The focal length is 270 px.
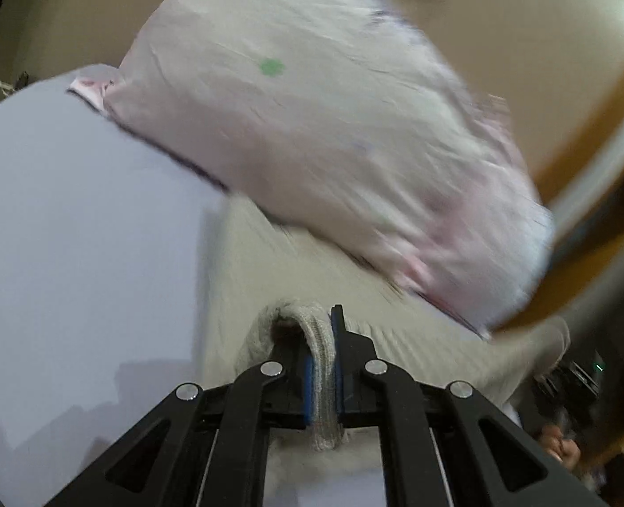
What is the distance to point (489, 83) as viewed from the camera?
1.285 ft

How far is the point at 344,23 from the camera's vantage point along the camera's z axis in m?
0.214

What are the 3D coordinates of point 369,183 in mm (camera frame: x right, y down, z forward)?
(66, -81, 304)

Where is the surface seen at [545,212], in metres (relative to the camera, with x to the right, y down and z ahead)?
(0.565, -0.095, 0.479)

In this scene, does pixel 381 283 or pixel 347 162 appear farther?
pixel 381 283

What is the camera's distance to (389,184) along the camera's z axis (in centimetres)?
31.4

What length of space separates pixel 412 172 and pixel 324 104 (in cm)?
14.4

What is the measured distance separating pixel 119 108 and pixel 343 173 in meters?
0.270

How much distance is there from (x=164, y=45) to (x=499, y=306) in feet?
2.485

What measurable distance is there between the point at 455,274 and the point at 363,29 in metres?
0.422

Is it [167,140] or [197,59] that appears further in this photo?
[167,140]

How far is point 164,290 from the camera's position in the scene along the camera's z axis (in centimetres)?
17.0

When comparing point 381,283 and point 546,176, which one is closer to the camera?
point 381,283

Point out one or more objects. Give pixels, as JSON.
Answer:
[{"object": "pale lilac bedsheet", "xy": [81, 223]}, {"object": "small cream knit garment", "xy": [325, 268]}]

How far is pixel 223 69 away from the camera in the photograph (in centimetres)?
20.7

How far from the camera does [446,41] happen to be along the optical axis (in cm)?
34.0

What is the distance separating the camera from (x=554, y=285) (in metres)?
1.272

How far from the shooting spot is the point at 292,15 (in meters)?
0.199
